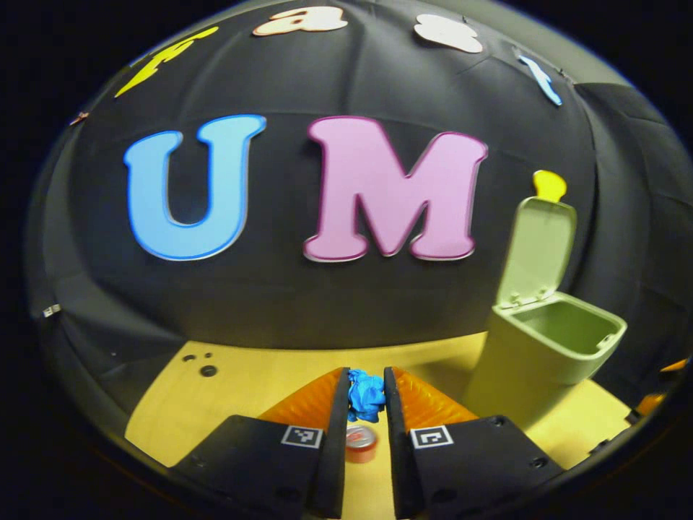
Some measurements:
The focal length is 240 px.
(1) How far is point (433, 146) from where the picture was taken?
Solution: approx. 37 centimeters
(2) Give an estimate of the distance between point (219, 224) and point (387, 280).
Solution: approx. 36 centimeters
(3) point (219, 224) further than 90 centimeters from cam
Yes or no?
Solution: no
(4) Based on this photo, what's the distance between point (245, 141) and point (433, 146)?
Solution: approx. 35 centimeters
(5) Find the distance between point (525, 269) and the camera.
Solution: approx. 28 centimeters
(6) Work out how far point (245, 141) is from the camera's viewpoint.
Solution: approx. 34 centimeters
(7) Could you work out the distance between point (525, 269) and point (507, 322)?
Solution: approx. 11 centimeters
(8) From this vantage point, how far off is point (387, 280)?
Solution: approx. 47 centimeters
